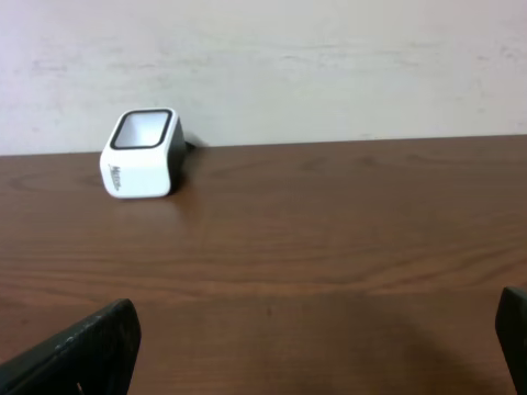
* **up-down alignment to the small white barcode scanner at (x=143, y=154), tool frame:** down by 6.6 centimeters
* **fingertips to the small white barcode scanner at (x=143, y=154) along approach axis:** 35.3 centimeters
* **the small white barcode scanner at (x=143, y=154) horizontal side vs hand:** left
